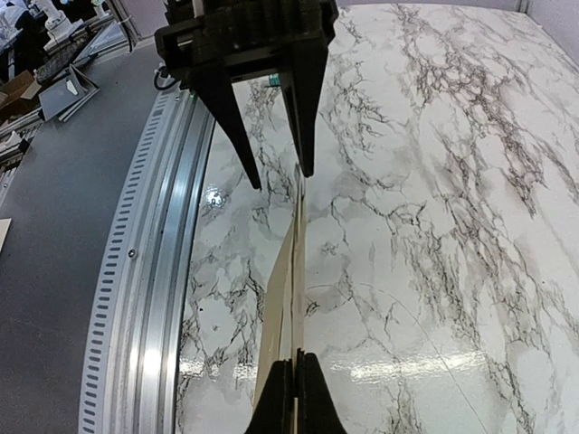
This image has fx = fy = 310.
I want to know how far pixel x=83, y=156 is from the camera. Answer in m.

0.466

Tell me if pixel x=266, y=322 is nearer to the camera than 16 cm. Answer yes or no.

no

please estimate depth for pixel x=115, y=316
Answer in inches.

12.1

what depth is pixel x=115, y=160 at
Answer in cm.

43.8

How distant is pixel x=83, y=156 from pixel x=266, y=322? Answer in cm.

43.4

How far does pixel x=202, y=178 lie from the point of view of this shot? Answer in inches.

15.0

